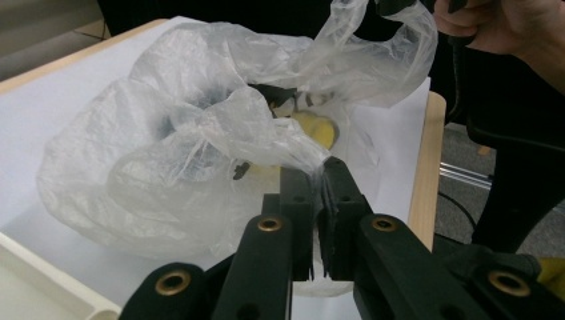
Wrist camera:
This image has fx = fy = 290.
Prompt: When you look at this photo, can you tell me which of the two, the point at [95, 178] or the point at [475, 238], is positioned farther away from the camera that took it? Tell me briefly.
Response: The point at [475, 238], I'd say.

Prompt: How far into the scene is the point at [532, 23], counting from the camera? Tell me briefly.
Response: 25.2 centimetres.

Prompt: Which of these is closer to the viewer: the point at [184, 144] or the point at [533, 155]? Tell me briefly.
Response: The point at [184, 144] is closer.

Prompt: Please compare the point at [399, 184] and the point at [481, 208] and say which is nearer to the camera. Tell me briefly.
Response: The point at [399, 184] is nearer the lens.

